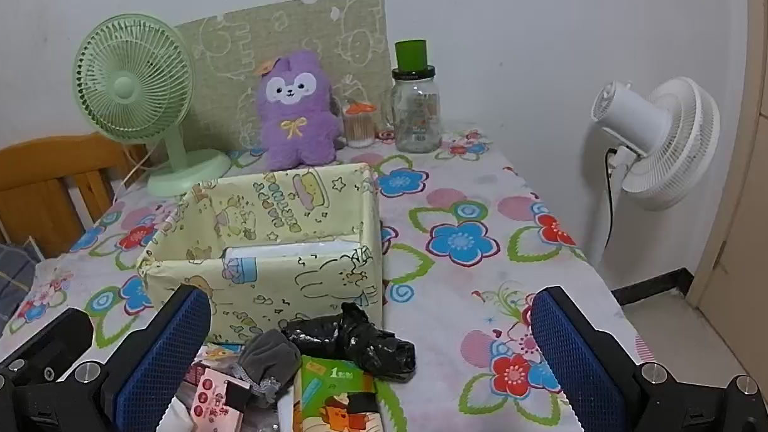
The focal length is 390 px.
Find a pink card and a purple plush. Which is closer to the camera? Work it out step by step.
Pink card: pixel (220, 396), depth ~ 21.9 cm
Purple plush: pixel (301, 126), depth ~ 64.0 cm
Compare the depths: 21.9 < 64.0
Closer: pink card
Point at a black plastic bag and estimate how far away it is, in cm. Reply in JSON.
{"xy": [346, 336], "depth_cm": 26.5}
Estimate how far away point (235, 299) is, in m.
0.280
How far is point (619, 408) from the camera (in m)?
0.056
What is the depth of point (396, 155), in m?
0.662
